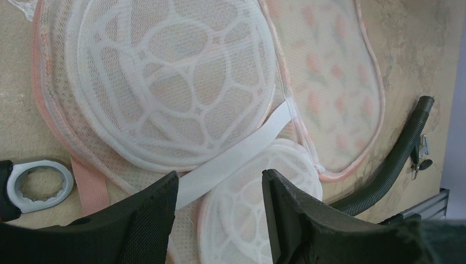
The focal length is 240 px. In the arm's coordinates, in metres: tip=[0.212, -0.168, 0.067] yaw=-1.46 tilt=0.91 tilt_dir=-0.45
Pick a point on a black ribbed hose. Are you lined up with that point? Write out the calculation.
Black ribbed hose: pixel (358, 202)
Going straight down, the gripper lands at: (193, 160)
Offset right in the picture ≈ 0.241 m
Offset up in the picture ≈ -0.085 m
Picture right, in the arm's axes = (cos(yaw), sin(yaw)) = (cos(-1.46), sin(-1.46)) = (0.111, -0.994)
Picture up, in the arm's axes = (-sin(yaw), cos(yaw)) = (0.994, 0.111)
Move = offset right × picture right + offset up × picture up = 0.241 × (0.111, -0.994) + (-0.085) × (0.994, 0.111) = (-0.058, -0.249) m
Target = tip + move = (0.212, -0.168) + (-0.058, -0.249) = (0.154, -0.417) m
Distance to move = √((-0.058)² + (-0.249)²) = 0.256 m
Lined up (within 0.02 m)? 0.256 ≥ 0.02, so no
